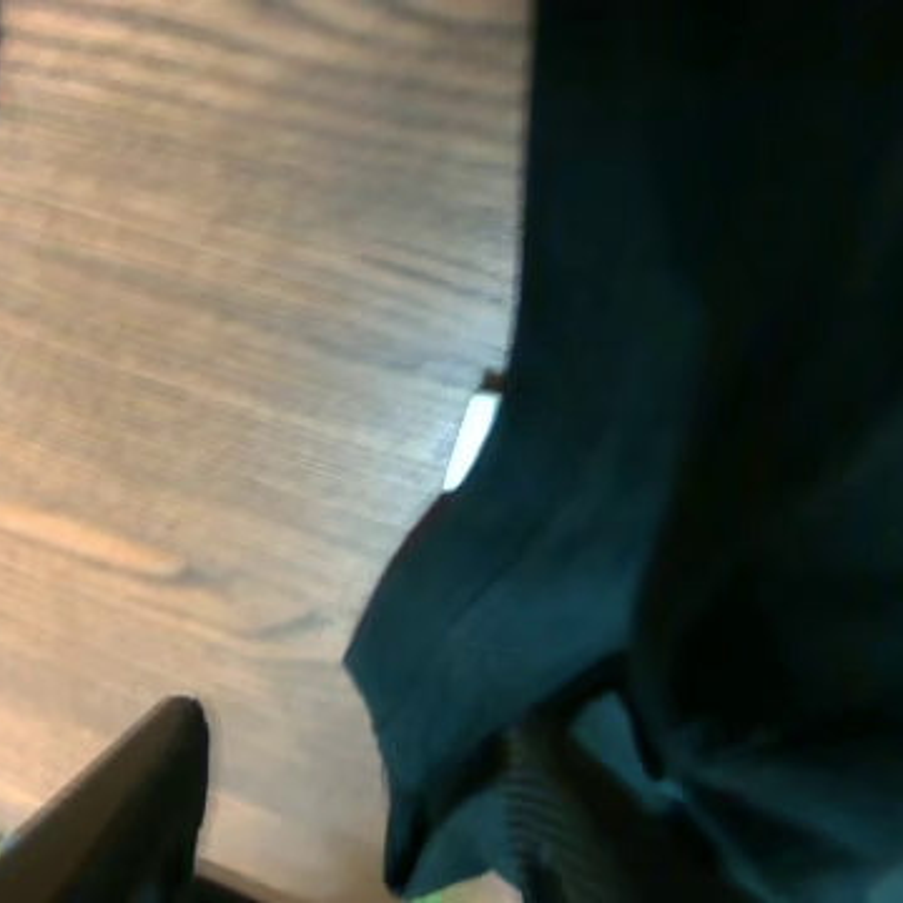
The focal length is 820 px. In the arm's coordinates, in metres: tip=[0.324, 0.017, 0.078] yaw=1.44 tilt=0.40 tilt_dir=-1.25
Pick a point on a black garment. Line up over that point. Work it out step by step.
Black garment: pixel (793, 535)
Going straight down, the gripper lands at: (518, 389)
Error right in the image ~ 0.055 m
Error up in the image ~ -0.016 m
Image right, in the arm's axes = (cos(yaw), sin(yaw)) = (cos(1.44), sin(1.44)) = (0.130, 0.991)
Image up, in the arm's axes = (-sin(yaw), cos(yaw)) = (-0.991, 0.130)
Move = error right * image right + error up * image up = 0.055 * (0.130, 0.991) + (-0.016) * (-0.991, 0.130) = (0.023, 0.052) m
Target = tip + move = (0.324, 0.017) + (0.023, 0.052) = (0.347, 0.069) m
Distance to move = sqrt(0.023**2 + 0.052**2) = 0.057 m
Lined up to begin with (within 0.02 m)? 0.057 >= 0.02, so no
